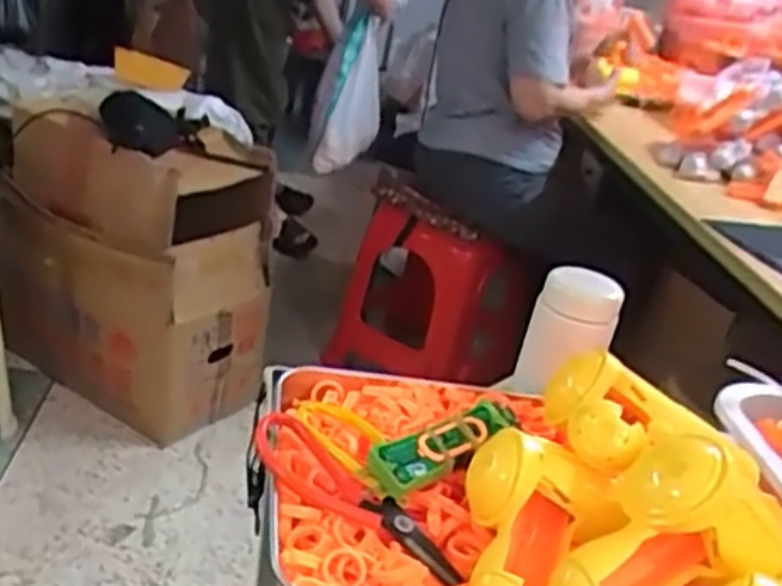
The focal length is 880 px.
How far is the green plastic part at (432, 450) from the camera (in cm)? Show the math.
Endpoints: (371, 482), (509, 408)
Physical size ≈ 10.0 cm
Apparent size = √((509 − 371)² + (482 − 408)²) = 157 px
Distance = focal length × physical size / apparent size = 880 × 10.0 / 157 = 56.1 cm
